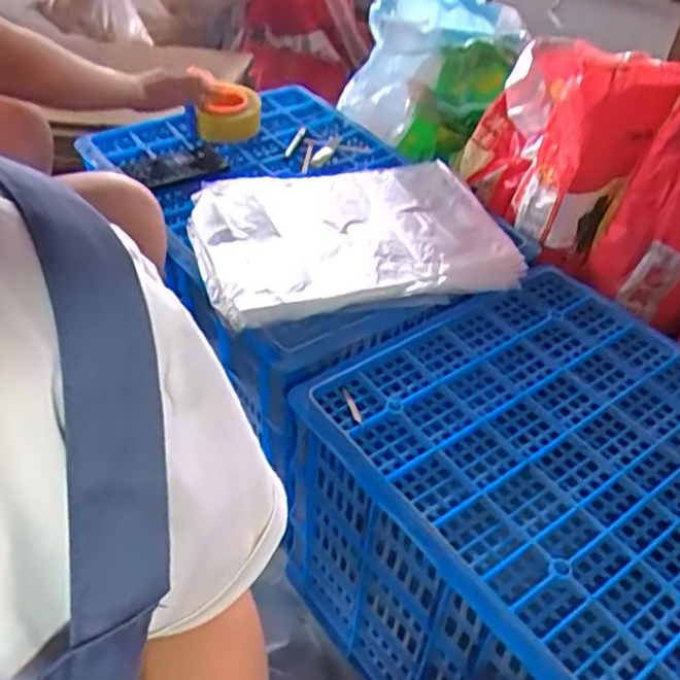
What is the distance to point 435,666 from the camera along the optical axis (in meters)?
0.765

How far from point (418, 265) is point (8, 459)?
2.627 feet

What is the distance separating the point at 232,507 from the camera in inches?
11.23

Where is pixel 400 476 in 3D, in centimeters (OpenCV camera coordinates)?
(6.2, 14.0, 71.4)

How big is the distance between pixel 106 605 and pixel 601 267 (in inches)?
37.58

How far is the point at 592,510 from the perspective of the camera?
70.3 cm

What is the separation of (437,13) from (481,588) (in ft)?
4.662

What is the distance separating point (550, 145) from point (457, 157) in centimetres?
34.2

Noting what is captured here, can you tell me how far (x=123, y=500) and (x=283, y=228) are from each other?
0.843m

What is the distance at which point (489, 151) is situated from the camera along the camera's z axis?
1250 millimetres

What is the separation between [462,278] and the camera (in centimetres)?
93.5

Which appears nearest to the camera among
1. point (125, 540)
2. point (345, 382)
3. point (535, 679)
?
point (125, 540)

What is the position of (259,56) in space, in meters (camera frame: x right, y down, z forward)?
(-0.269, -0.944, 2.318)

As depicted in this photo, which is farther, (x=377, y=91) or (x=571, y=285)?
(x=377, y=91)

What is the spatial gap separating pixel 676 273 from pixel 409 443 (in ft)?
1.551

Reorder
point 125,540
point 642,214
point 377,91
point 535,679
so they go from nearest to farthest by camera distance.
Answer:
1. point 125,540
2. point 535,679
3. point 642,214
4. point 377,91

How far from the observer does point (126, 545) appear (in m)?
0.210

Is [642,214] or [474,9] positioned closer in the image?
[642,214]

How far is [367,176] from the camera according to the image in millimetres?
1168

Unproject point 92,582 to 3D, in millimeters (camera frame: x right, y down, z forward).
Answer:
(-74, 72, 207)

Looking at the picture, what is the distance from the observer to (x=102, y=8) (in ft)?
7.822

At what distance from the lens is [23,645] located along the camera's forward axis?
0.688ft

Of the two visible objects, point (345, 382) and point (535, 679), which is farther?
point (345, 382)
